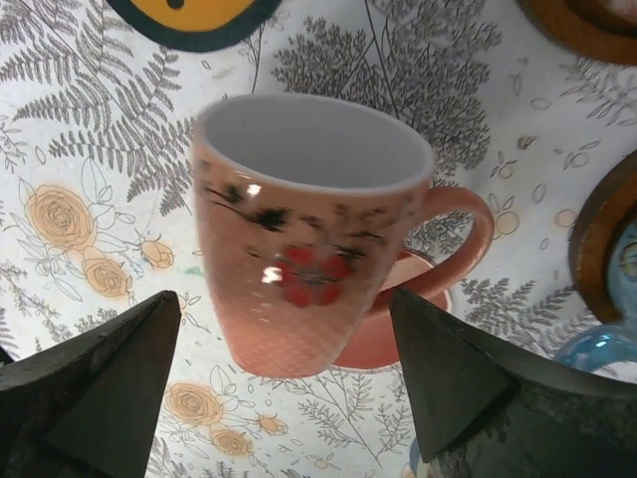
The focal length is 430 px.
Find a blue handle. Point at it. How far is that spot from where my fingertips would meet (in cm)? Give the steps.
Where the fingertips would meet: pixel (284, 297), depth ≈ 14.9 cm
Blue handle: pixel (606, 344), depth ≈ 17.3 cm
Forward = object depth − fingertip depth = 17.3 − 14.9 = 2.4 cm
Right of the fingertips ≈ 13.1 cm
Down from the fingertips ≈ 2.2 cm
Distance = √(forward² + right² + down²) = √(2.4² + 13.1² + 2.2²) = 13.5 cm
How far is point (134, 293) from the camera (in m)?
0.253
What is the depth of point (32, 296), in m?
0.269
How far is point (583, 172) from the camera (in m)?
0.179
